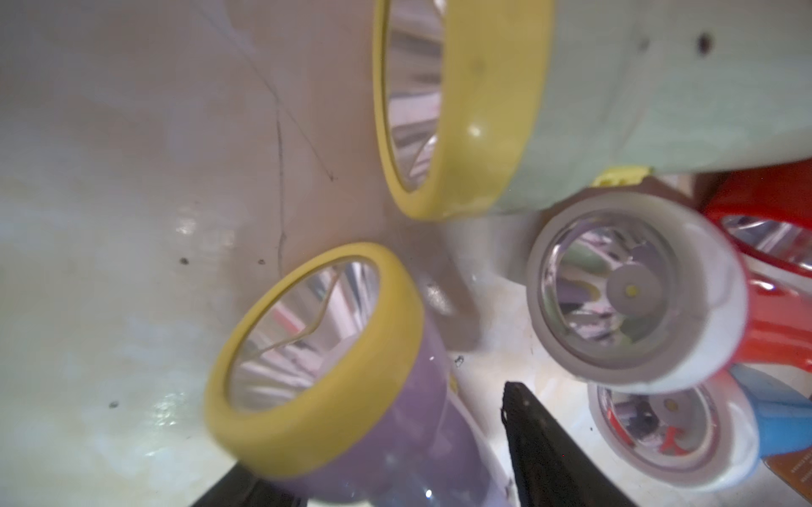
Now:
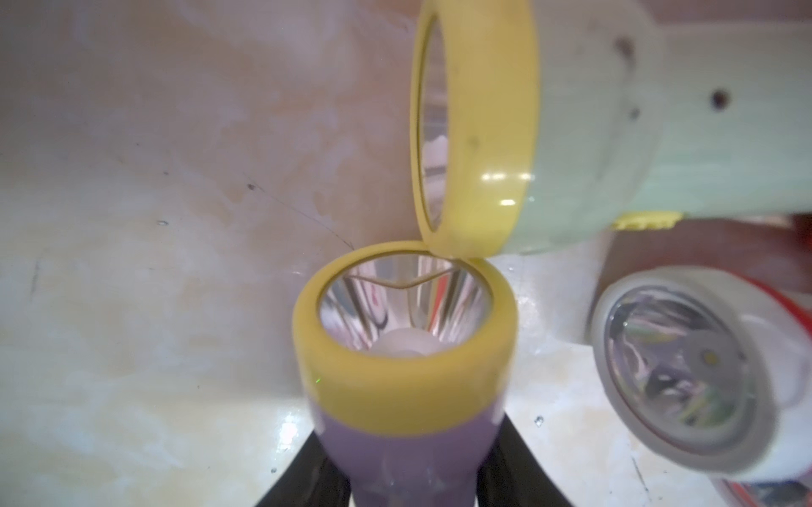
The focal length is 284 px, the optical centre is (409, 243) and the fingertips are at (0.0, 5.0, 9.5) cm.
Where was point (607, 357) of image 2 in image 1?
[539, 287]
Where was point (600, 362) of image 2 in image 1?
[532, 293]
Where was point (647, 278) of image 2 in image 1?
[594, 205]
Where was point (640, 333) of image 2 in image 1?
[577, 261]
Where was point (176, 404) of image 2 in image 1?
out of view
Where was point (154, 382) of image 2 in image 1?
out of view
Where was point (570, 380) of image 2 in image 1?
[496, 319]
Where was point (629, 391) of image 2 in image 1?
[555, 320]
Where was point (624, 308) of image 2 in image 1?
[566, 235]
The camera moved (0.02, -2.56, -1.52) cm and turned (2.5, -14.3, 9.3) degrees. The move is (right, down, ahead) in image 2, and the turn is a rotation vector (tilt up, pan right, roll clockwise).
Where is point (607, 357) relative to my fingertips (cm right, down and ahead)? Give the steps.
Same point in image 1: (539, 287)
Lens distortion: small
Without the rotation = (539, 287) rotated by (-2.5, 14.3, -9.3) degrees = (647, 277)
Shift in y = 277 - 357 = -80 px
Pixels from centre = 277 - 243 = 34 px
Depth = (focal length * move down - pixels from centre * move ahead) / shift = (284 * (-2.56) - 34 * (-1.52)) / (-80) = (-727.04 - (-51.68)) / (-80) = -675.36 / (-80) = 8.4 cm
Right of the camera: about 5.9 cm
Down from the camera: about 3.2 cm
From the fingertips = (right, down, depth) - fingertips = (5.9, 3.2, 8.4) - (0.0, 5.0, 9.5) = (5.9, -1.8, -1.1) cm
Between the fingers? no
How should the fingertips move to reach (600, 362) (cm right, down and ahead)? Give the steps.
Same point in image 1: (532, 293)
Lens distortion: small
Without the rotation = (532, 293) rotated by (-2.5, 14.3, -9.3) degrees = (639, 285)
Shift in y = 285 - 362 = -77 px
Pixels from centre = 285 - 243 = 42 px
Depth = (focal length * move down - pixels from centre * move ahead) / shift = (284 * (-2.56) - 42 * (-1.52)) / (-77) = (-727.04 - (-63.84)) / (-77) = -663.2 / (-77) = 8.6 cm
Right of the camera: about 5.8 cm
Down from the camera: about 3.4 cm
From the fingertips = (right, down, depth) - fingertips = (5.8, 3.4, 8.6) - (0.0, 5.0, 9.5) = (5.8, -1.6, -0.9) cm
Between the fingers? no
